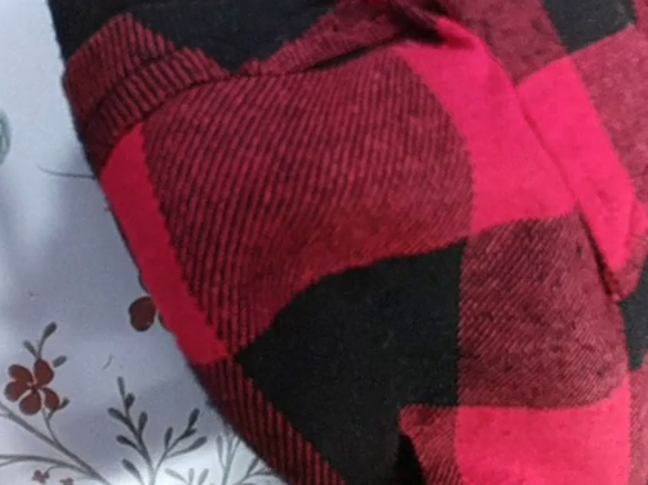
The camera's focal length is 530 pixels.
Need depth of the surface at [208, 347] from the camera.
72 mm
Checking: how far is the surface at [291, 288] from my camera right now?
73 mm
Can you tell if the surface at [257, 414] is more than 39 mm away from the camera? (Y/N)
Y
